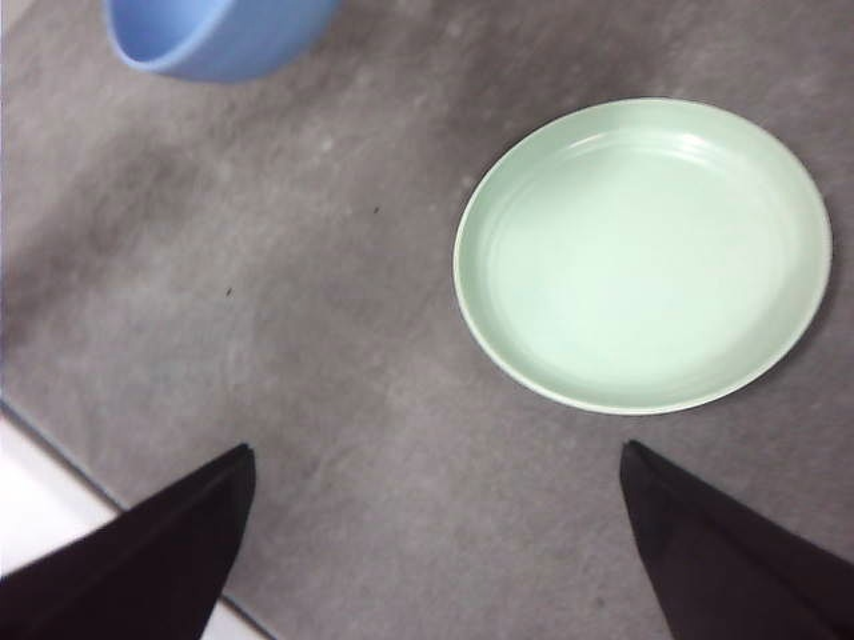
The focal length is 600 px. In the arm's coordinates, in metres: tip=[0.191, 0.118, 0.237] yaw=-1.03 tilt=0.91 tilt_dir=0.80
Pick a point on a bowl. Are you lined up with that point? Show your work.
Bowl: at (220, 32)
Spot straight below the gripper: (571, 574)
Offset right in the picture ≈ -0.102 m
Offset up in the picture ≈ 0.194 m
Picture right, in the arm's axes = (cos(yaw), sin(yaw)) = (cos(-1.03), sin(-1.03)) = (0.515, -0.857)
Picture up, in the arm's axes = (-sin(yaw), cos(yaw)) = (0.857, 0.515)
Move = offset right * picture right + offset up * picture up = -0.102 * (0.515, -0.857) + 0.194 * (0.857, 0.515) = (0.114, 0.187) m
Goal = tip + move = (0.191, 0.118) + (0.114, 0.187) = (0.305, 0.305) m
Distance to move = sqrt(0.114^2 + 0.187^2) = 0.219 m
Lined up (within 0.02 m)? 0.219 >= 0.02, so no
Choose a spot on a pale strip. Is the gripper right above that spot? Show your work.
Pale strip: at (34, 500)
Spot straight below the gripper: (571, 574)
Offset right in the picture ≈ -0.352 m
Offset up in the picture ≈ 0.053 m
Picture right, in the arm's axes = (cos(yaw), sin(yaw)) = (cos(-1.03), sin(-1.03)) = (0.515, -0.857)
Picture up, in the arm's axes = (-sin(yaw), cos(yaw)) = (0.857, 0.515)
Move = offset right * picture right + offset up * picture up = -0.352 * (0.515, -0.857) + 0.053 * (0.857, 0.515) = (-0.136, 0.329) m
Goal = tip + move = (0.191, 0.118) + (-0.136, 0.329) = (0.055, 0.447) m
Distance to move = sqrt((-0.136)^2 + 0.329^2) = 0.356 m
Lined up (within 0.02 m)? 0.356 >= 0.02, so no
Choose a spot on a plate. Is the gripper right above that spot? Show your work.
Plate: at (641, 255)
Spot straight below the gripper: (571, 574)
Offset right in the picture ≈ 0.060 m
Offset up in the picture ≈ 0.172 m
Picture right, in the arm's axes = (cos(yaw), sin(yaw)) = (cos(-1.03), sin(-1.03)) = (0.515, -0.857)
Picture up, in the arm's axes = (-sin(yaw), cos(yaw)) = (0.857, 0.515)
Move = offset right * picture right + offset up * picture up = 0.060 * (0.515, -0.857) + 0.172 * (0.857, 0.515) = (0.178, 0.037) m
Goal = tip + move = (0.191, 0.118) + (0.178, 0.037) = (0.369, 0.155) m
Distance to move = sqrt(0.178^2 + 0.037^2) = 0.182 m
Lined up (within 0.02 m)? 0.182 >= 0.02, so no
